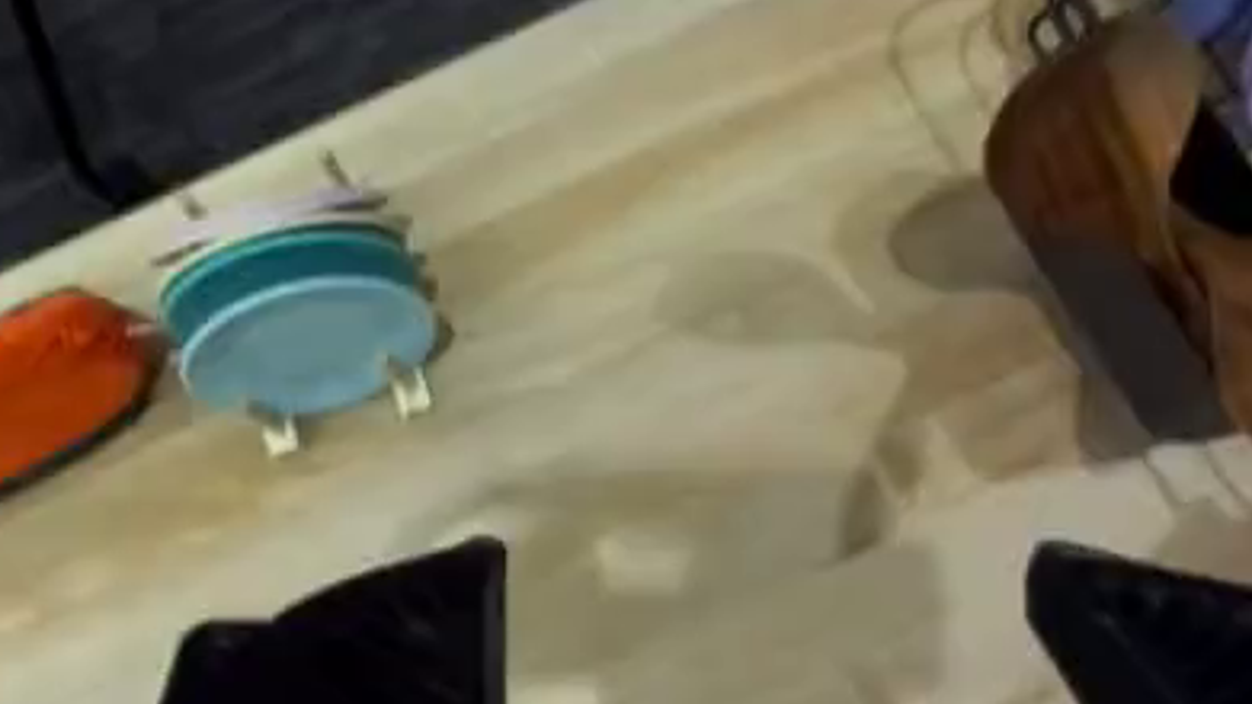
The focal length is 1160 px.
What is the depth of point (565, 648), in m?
0.559
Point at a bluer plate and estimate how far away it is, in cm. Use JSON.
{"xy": [292, 350], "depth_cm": 51.4}
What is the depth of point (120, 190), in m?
1.599
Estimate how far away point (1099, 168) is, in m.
0.393
